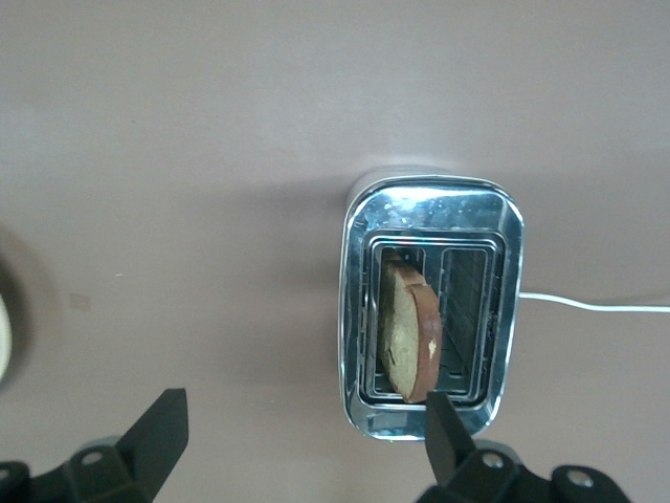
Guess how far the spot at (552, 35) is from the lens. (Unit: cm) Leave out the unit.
46.2

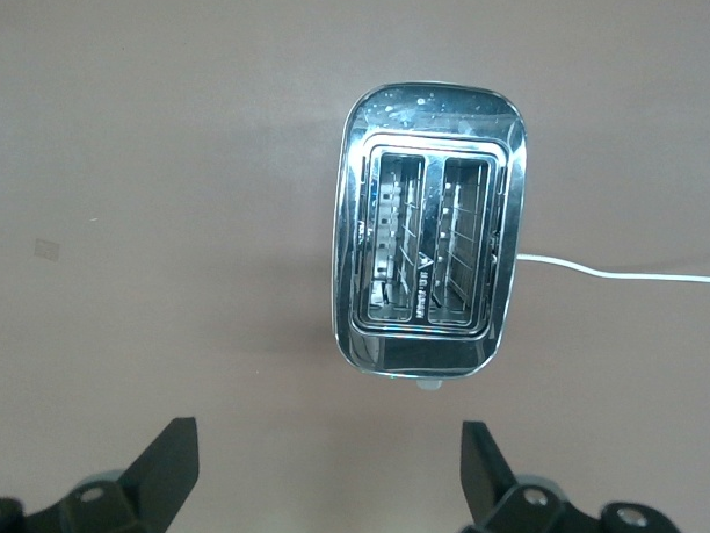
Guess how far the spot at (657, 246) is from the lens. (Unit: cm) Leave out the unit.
55.3

